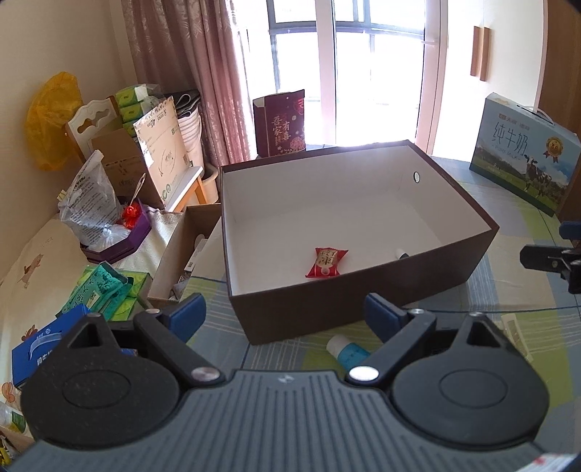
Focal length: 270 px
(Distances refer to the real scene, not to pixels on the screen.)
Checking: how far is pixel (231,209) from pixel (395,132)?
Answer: 156.8 cm
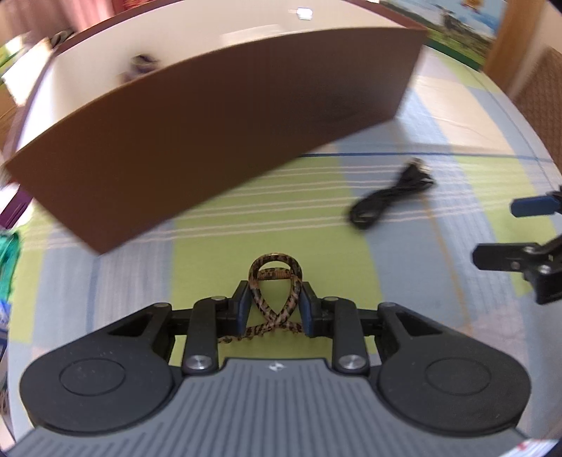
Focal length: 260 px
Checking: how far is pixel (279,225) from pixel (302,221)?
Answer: 1.9 cm
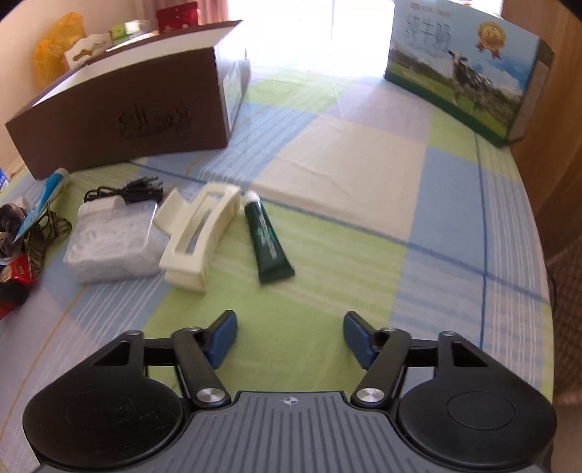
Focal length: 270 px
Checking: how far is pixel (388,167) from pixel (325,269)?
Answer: 14.3 cm
